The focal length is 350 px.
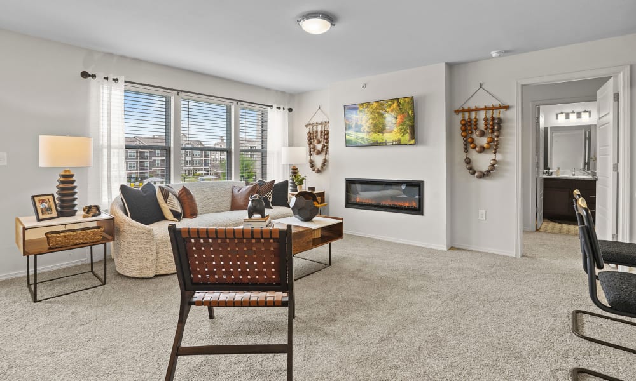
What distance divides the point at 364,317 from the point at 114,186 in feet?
10.4

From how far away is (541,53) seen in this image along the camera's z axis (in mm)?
3736

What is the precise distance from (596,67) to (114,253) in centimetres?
518

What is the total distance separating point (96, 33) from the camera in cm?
326

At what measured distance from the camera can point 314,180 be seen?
5891 millimetres

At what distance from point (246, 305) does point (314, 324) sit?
0.76m

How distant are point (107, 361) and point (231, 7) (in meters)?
2.55

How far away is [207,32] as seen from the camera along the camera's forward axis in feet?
10.5

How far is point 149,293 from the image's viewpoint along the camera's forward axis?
2.85m

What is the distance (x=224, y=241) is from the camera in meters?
1.63

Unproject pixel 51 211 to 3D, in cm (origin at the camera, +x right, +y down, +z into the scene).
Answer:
(-235, 19, 306)

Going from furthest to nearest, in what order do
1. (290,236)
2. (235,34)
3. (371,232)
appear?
(371,232)
(235,34)
(290,236)

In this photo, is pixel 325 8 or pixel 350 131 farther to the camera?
pixel 350 131

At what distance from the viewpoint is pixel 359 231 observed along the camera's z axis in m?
5.12

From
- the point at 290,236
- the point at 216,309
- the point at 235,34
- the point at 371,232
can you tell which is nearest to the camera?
the point at 290,236

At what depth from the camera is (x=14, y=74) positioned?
325 cm

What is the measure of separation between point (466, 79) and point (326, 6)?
7.69 feet

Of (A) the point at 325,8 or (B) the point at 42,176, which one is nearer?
(A) the point at 325,8

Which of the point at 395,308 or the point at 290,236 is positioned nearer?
the point at 290,236

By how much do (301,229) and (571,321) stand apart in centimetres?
207

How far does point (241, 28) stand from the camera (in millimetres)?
3129

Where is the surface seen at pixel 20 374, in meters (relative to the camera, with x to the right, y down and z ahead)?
(-1.51, 0.93, 1.75)

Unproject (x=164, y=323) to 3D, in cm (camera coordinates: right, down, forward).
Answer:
(-102, 89, 231)
